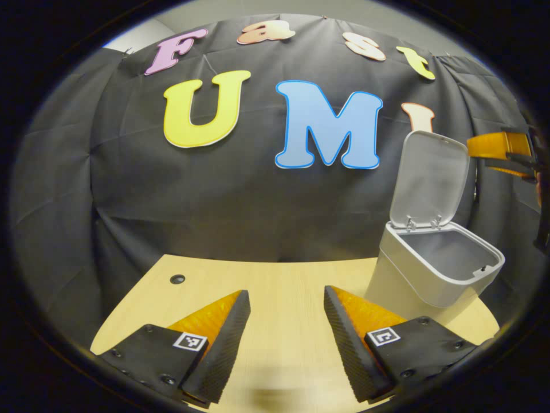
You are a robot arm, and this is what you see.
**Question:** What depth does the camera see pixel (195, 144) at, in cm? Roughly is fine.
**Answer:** 66 cm.

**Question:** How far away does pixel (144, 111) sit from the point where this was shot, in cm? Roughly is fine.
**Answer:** 61 cm.

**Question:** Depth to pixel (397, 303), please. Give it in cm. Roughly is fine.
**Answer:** 27 cm.

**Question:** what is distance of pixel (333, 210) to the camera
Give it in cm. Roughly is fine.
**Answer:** 74 cm.

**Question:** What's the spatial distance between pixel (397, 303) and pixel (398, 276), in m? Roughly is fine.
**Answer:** 0.07 m.

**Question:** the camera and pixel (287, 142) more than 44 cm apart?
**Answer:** Yes.

